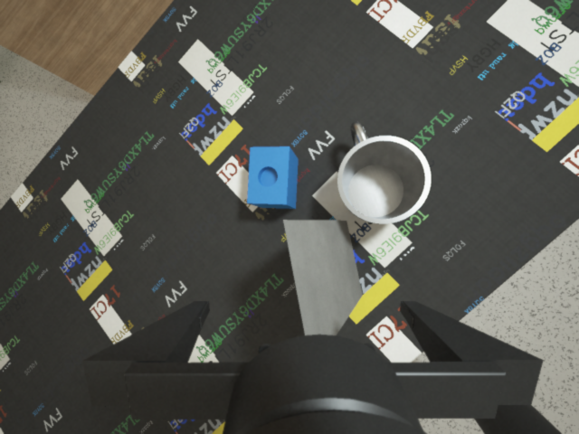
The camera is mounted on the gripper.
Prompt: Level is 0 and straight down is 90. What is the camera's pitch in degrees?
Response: 77

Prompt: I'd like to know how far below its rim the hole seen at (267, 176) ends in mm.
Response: 10

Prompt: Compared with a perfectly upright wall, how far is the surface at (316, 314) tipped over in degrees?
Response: 12

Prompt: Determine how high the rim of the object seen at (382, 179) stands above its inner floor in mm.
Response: 74

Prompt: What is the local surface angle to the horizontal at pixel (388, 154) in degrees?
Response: 85

